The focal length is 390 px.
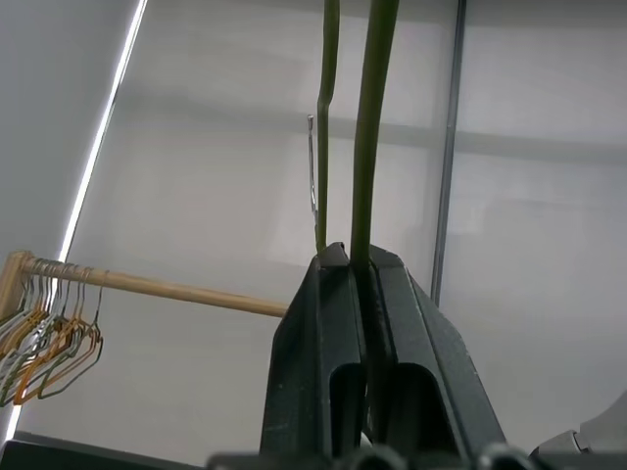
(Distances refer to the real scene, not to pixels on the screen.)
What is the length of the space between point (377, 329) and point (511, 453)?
0.026 m

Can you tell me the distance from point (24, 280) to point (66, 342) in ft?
0.429

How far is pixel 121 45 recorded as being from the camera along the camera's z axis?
1124 mm

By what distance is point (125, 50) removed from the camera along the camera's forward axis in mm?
1150

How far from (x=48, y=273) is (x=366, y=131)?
2.541 ft

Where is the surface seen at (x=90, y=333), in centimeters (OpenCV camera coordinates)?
(-43.3, 19.2, 74.8)

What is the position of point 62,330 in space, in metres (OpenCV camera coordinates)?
(-0.451, 0.173, 0.690)

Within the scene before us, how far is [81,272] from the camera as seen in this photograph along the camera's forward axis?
2.237 feet

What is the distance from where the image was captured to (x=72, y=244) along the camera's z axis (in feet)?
3.602

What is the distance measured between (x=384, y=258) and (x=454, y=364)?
25mm

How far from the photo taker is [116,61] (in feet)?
3.665

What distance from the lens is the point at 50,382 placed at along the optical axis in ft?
2.084

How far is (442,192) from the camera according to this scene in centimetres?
114.0

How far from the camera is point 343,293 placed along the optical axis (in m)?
0.072

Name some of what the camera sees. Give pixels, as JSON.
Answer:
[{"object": "wire", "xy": [377, 118]}]
